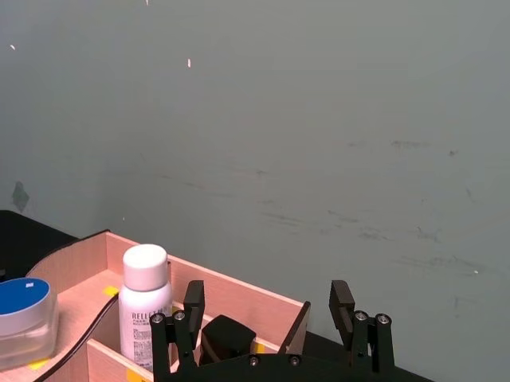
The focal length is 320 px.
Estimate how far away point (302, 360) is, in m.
0.105
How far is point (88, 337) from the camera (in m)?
0.272
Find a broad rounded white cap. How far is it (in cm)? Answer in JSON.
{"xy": [146, 270], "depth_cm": 24.9}
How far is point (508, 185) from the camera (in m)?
0.323
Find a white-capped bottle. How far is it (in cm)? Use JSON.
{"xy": [146, 290], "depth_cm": 25.4}
